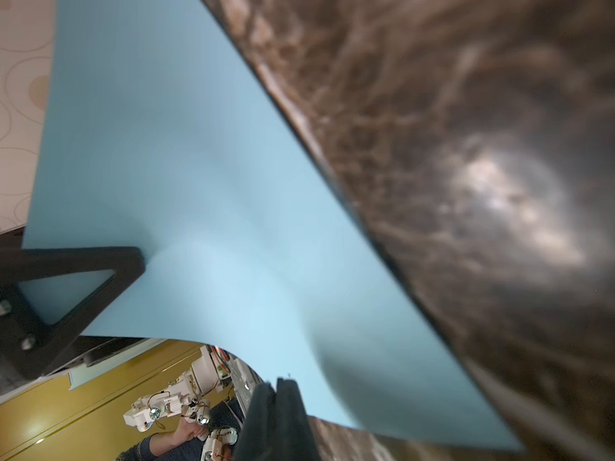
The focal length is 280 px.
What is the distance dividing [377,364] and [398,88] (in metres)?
0.055

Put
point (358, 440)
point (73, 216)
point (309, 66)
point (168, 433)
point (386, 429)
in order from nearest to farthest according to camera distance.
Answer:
point (309, 66) → point (386, 429) → point (358, 440) → point (73, 216) → point (168, 433)

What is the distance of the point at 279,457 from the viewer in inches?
2.44

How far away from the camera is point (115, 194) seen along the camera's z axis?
4.97 inches

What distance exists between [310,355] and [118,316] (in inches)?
5.18

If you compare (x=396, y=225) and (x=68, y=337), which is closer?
(x=396, y=225)

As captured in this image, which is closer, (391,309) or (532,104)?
(532,104)

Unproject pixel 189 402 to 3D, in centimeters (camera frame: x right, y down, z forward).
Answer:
(-37.4, 50.4, 83.7)

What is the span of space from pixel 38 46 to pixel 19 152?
6.63 inches

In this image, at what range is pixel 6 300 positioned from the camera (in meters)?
0.112

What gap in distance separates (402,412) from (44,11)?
0.483m

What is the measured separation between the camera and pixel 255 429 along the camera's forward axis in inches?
2.71

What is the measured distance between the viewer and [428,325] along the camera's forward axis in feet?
0.162

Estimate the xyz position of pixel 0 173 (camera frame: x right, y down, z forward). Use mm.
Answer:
(-487, -85, 393)

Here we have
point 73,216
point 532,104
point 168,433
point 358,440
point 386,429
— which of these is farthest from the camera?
point 168,433

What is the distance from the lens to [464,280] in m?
0.041

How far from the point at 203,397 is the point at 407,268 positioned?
1060 mm

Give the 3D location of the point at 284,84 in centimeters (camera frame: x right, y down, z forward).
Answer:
(-0.5, -2.8, 5.9)

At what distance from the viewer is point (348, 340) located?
0.245 ft

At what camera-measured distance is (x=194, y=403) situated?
86.0cm

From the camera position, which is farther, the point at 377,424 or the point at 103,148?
the point at 103,148

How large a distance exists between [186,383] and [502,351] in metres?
1.031

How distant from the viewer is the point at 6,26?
283 mm
